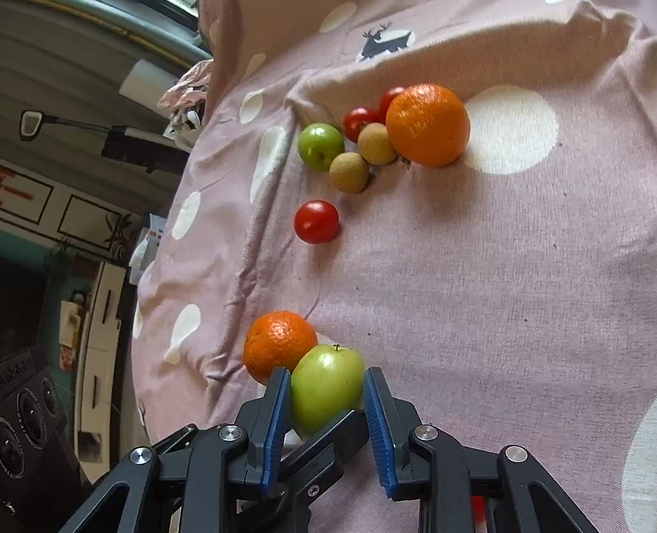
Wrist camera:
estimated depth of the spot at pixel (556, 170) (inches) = 4
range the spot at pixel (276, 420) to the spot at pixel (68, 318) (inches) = 88
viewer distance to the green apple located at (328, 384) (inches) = 4
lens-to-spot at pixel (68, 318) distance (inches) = 58
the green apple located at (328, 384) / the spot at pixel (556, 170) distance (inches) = 6
